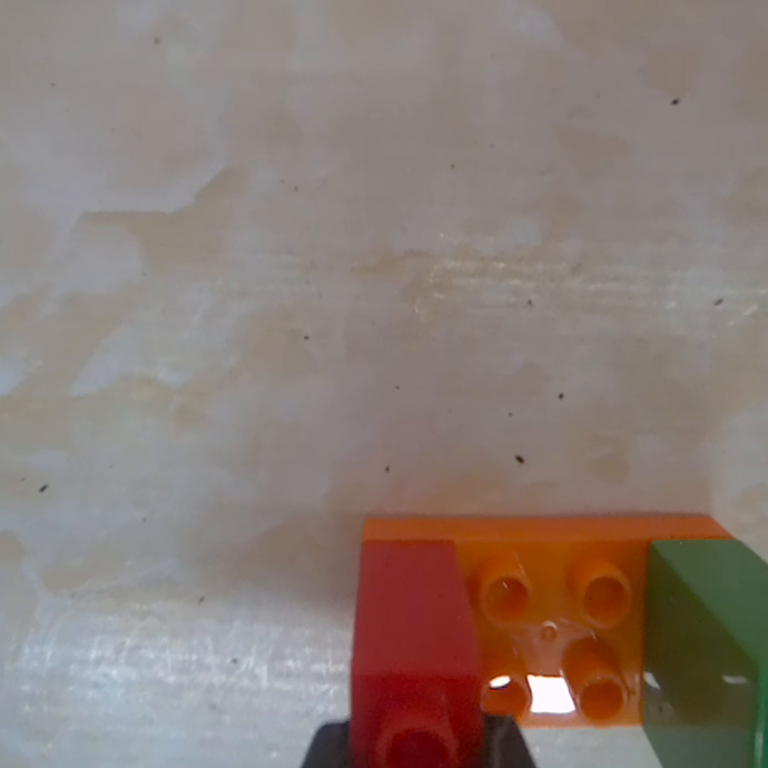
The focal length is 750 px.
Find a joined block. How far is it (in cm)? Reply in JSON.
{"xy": [412, 662], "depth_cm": 8.5}
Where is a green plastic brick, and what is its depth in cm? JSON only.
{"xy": [760, 714], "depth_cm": 9.1}
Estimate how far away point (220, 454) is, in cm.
13.3
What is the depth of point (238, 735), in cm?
13.8
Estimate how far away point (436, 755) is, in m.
0.082
